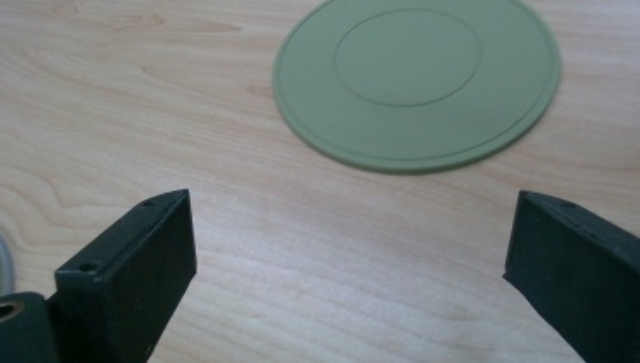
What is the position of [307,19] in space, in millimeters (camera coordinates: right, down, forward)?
(-9, -110, 250)

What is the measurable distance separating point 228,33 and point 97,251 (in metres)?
0.234

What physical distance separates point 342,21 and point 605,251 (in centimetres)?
21.4

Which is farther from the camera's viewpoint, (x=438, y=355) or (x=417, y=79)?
(x=417, y=79)

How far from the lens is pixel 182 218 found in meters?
0.088

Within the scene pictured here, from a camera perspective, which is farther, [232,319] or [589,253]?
[232,319]

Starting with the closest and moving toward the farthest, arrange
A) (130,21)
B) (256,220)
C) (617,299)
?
(617,299) < (256,220) < (130,21)

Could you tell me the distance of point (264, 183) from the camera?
0.629 feet

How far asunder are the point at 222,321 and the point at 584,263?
13.5 centimetres

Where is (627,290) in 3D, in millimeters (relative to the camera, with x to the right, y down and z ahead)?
(53, 19, 63)

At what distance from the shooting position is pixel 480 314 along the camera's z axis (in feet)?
0.468

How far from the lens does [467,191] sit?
0.170 meters

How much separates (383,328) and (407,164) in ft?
0.247

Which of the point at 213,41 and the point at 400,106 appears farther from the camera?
the point at 213,41

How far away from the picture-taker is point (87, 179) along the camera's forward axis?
216 millimetres

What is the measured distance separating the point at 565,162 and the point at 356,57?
0.406ft

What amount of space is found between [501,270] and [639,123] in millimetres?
101

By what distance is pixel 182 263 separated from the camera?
0.088m

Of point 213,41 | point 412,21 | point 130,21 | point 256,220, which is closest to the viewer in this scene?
point 256,220

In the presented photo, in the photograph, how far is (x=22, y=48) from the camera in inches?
12.10

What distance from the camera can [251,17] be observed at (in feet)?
0.887

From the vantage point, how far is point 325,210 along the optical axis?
17.8cm

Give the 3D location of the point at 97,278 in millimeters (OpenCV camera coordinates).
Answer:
(-36, 16, 59)
